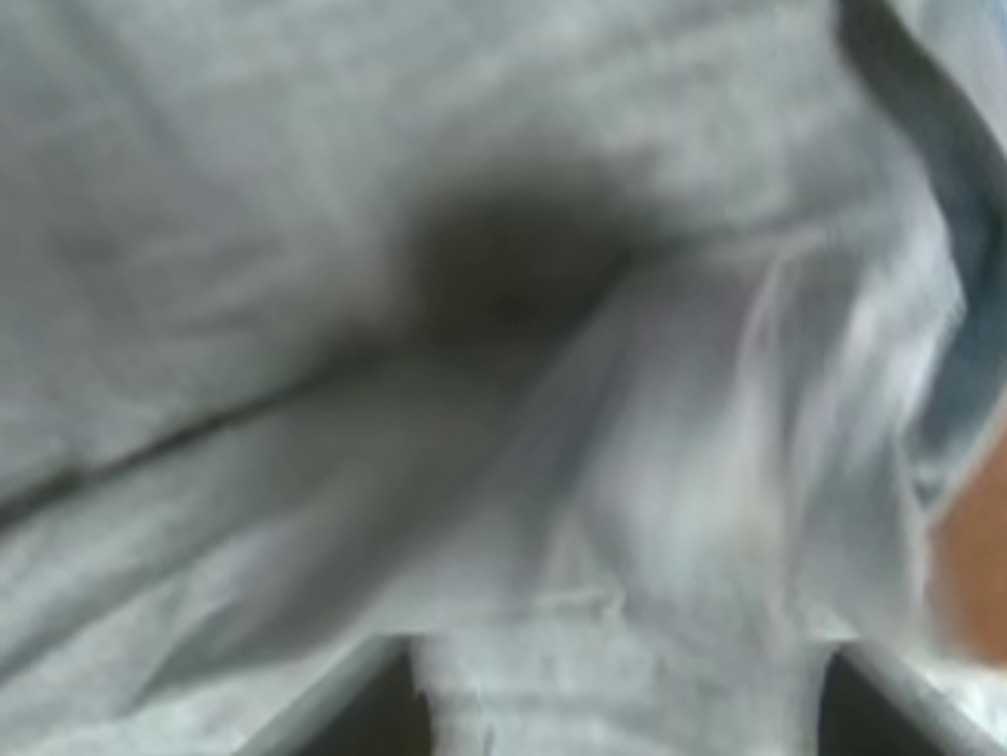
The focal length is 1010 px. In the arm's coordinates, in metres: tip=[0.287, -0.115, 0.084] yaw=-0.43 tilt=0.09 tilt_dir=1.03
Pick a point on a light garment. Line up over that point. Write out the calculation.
Light garment: pixel (354, 168)
Going straight down, the gripper lands at: (614, 341)
Gap right in the picture ≈ -0.044 m
Gap up in the picture ≈ 0.031 m
Picture right, in the arm's axes = (cos(yaw), sin(yaw)) = (cos(-0.43), sin(-0.43)) = (0.909, -0.417)
Picture up, in the arm's axes = (-sin(yaw), cos(yaw)) = (0.417, 0.909)
Move = gap right × picture right + gap up × picture up = -0.044 × (0.909, -0.417) + 0.031 × (0.417, 0.909) = (-0.027, 0.047) m
Goal = tip + move = (0.287, -0.115) + (-0.027, 0.047) = (0.260, -0.068) m
Distance to move = √((-0.027)² + 0.047²) = 0.054 m
Lined up to begin with (within 0.02 m)? 0.054 ≥ 0.02, so no
